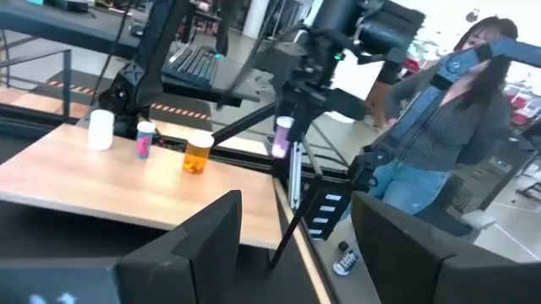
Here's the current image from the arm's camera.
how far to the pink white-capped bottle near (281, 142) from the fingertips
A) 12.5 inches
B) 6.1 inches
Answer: A) 12.5 inches
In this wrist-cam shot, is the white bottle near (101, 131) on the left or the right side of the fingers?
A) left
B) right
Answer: A) left
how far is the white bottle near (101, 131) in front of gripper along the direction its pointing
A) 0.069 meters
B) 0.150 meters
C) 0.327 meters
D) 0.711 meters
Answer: C) 0.327 meters
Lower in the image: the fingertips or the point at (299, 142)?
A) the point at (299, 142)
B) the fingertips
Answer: B) the fingertips
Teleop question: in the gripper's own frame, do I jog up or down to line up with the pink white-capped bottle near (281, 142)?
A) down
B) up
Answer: A) down
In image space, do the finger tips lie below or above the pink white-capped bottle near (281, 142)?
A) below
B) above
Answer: A) below
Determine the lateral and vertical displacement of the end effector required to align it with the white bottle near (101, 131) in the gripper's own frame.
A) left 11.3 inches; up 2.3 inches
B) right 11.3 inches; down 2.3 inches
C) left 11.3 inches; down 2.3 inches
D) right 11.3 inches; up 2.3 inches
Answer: C) left 11.3 inches; down 2.3 inches
